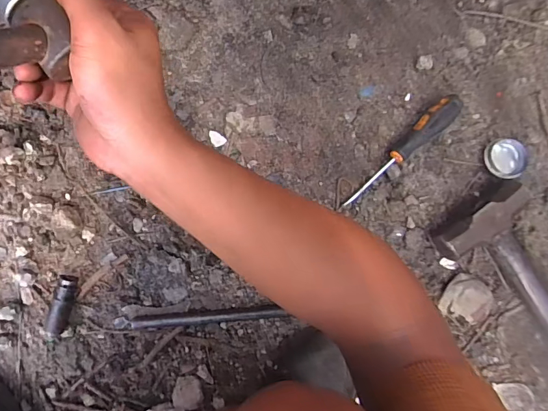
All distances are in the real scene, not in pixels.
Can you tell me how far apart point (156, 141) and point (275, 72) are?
1.177 ft

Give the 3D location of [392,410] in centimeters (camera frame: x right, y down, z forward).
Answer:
(6.7, 12.0, 25.9)

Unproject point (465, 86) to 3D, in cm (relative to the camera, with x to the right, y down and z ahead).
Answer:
(25.1, -16.1, 58.6)

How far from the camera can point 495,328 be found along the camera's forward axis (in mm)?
618

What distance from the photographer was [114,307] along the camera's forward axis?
568 millimetres

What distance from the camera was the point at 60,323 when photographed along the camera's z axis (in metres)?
0.537

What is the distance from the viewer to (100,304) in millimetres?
565

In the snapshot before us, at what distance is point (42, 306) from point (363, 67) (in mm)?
561

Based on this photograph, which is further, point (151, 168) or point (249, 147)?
point (249, 147)

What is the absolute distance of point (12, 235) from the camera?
0.546 m

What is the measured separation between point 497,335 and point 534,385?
0.089 meters

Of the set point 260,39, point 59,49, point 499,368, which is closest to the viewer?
point 59,49

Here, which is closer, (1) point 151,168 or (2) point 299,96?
(1) point 151,168

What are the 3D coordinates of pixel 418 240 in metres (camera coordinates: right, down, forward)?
(0.189, 0.046, 0.590)

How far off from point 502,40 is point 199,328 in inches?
22.06

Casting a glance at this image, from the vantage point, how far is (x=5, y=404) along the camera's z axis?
527mm

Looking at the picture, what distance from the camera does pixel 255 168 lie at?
0.554 metres

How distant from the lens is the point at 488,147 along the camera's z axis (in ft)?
1.935

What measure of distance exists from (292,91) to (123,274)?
13.49 inches

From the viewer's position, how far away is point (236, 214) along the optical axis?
0.850 ft

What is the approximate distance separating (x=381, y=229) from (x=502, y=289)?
178 mm

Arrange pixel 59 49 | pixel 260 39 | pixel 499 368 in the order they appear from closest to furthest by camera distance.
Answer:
pixel 59 49, pixel 260 39, pixel 499 368

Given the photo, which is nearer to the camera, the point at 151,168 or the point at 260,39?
the point at 151,168
